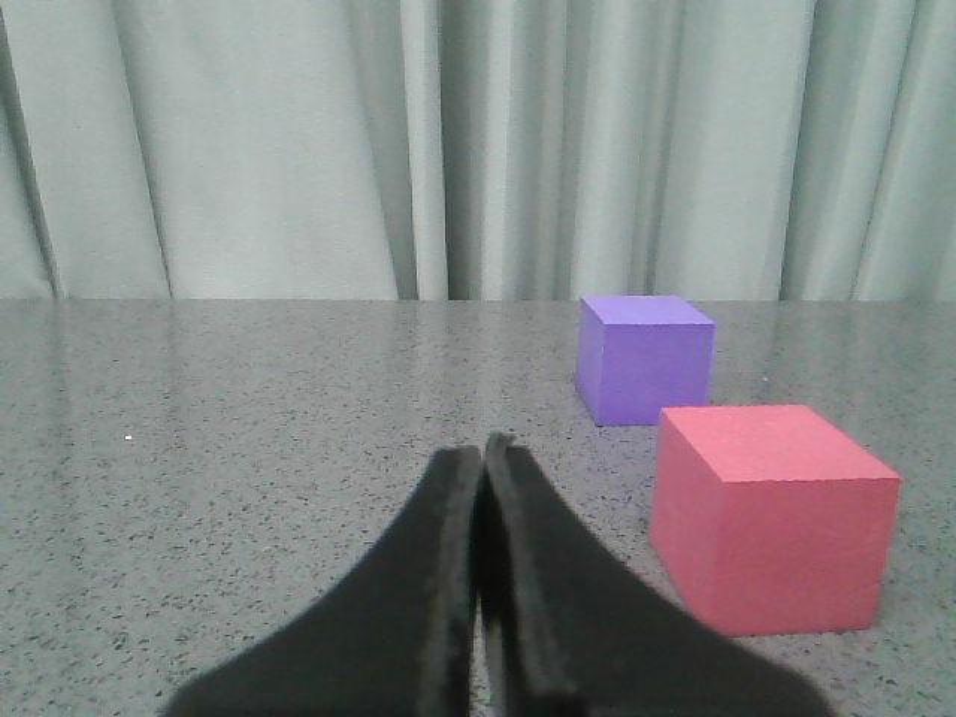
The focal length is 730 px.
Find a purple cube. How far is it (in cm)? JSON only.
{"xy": [644, 356], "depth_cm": 39.8}
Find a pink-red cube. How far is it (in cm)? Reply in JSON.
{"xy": [768, 514], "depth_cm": 23.6}
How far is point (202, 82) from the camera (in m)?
0.601
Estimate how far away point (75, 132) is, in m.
0.593
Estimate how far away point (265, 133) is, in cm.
61.5
